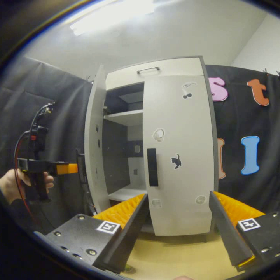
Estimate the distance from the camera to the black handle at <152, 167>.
42.1 cm
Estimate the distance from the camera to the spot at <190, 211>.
37.6 cm
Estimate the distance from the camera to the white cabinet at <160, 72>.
51.4 cm
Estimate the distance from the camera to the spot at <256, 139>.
59.5 cm
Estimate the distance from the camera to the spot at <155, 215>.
41.5 cm
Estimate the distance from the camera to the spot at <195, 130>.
40.8 cm
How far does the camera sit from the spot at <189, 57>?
48.2 cm
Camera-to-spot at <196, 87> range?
42.2 cm
